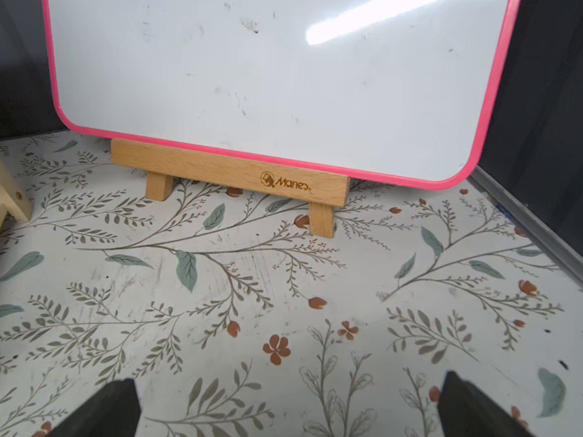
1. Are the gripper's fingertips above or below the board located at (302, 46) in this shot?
below
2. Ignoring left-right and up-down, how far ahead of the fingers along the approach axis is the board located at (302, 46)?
about 0.194 m
